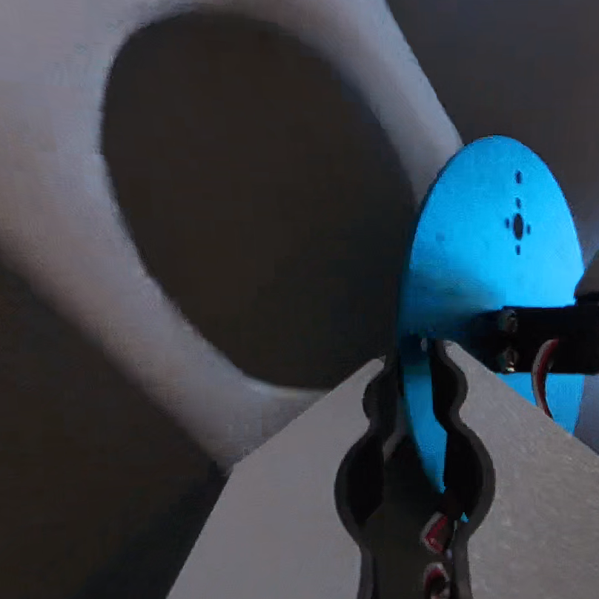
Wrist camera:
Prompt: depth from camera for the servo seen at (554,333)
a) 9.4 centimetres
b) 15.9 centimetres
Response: b

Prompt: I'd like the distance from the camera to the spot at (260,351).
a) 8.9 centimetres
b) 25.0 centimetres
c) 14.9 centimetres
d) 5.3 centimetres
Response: c

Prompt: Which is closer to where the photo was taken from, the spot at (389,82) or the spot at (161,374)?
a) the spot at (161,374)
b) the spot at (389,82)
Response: a

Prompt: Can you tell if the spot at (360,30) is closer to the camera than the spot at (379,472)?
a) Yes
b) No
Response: b

